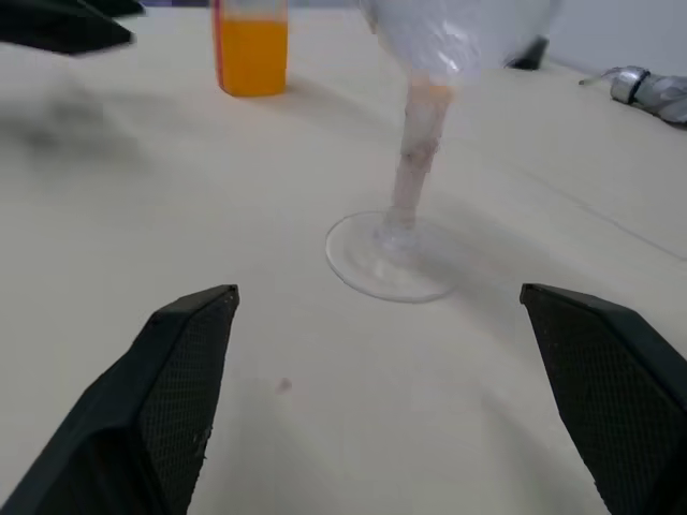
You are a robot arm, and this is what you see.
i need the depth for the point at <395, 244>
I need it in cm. Approx. 21.7 cm
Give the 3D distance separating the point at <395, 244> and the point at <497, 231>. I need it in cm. Approx. 6.4 cm
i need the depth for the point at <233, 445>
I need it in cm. Approx. 11.9 cm
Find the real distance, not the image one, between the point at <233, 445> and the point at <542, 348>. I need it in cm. Approx. 8.6 cm
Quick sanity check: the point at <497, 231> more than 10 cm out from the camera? Yes
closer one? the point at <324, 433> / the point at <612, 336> The point at <612, 336>
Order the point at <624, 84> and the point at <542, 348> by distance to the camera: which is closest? The point at <542, 348>
